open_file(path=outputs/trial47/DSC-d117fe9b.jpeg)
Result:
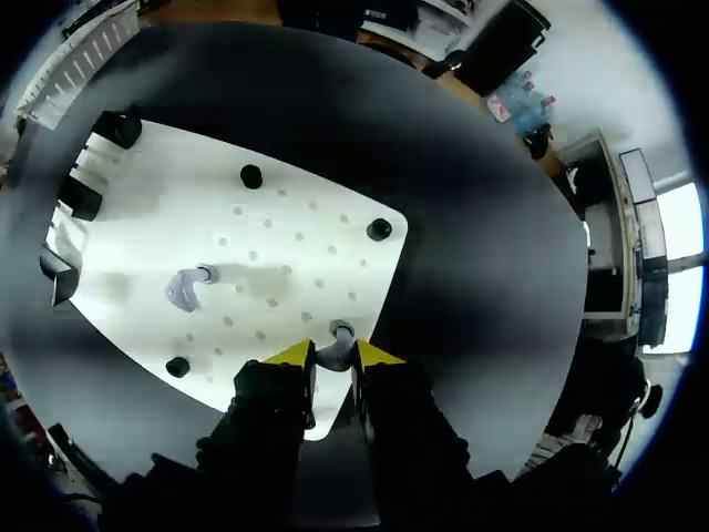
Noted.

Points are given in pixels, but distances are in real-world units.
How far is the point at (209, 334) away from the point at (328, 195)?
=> Roughly 0.108m in a straight line.
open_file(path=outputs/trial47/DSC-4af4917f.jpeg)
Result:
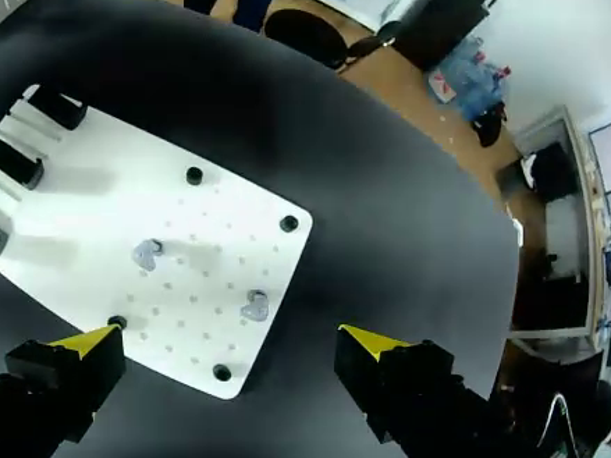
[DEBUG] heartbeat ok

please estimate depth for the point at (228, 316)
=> Roughly 0.199m from the viewpoint.
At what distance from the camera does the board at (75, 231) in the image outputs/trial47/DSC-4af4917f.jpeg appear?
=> Approximately 0.163m.
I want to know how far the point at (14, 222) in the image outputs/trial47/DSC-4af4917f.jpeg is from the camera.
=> Its depth is about 0.140m.
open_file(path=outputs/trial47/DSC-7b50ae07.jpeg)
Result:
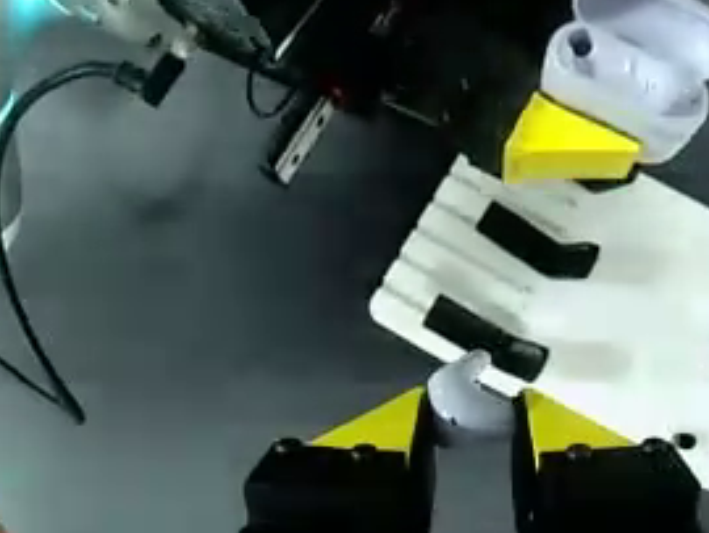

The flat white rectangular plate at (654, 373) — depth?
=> Looks like 0.282m.
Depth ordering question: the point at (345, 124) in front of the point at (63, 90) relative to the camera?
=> yes
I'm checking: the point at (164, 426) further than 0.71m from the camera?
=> no
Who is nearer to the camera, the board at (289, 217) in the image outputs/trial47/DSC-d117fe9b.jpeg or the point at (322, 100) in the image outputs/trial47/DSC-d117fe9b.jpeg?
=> Looks like the board at (289, 217) in the image outputs/trial47/DSC-d117fe9b.jpeg.
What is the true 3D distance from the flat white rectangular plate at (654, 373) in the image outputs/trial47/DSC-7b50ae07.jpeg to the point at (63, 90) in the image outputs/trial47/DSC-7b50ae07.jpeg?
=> Roughly 0.515m in a straight line.
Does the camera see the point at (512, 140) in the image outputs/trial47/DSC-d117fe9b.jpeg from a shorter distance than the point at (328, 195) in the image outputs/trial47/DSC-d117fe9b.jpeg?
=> no
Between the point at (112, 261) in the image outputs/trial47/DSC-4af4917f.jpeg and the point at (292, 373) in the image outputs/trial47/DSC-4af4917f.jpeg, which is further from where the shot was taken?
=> The point at (292, 373) in the image outputs/trial47/DSC-4af4917f.jpeg is deeper.
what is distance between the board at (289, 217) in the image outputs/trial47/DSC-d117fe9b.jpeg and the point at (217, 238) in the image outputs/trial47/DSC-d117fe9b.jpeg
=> They're about 0.044m apart.
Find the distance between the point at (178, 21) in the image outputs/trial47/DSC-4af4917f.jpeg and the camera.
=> Somewhere near 0.250m.
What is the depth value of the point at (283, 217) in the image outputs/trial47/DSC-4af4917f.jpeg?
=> 0.224m.
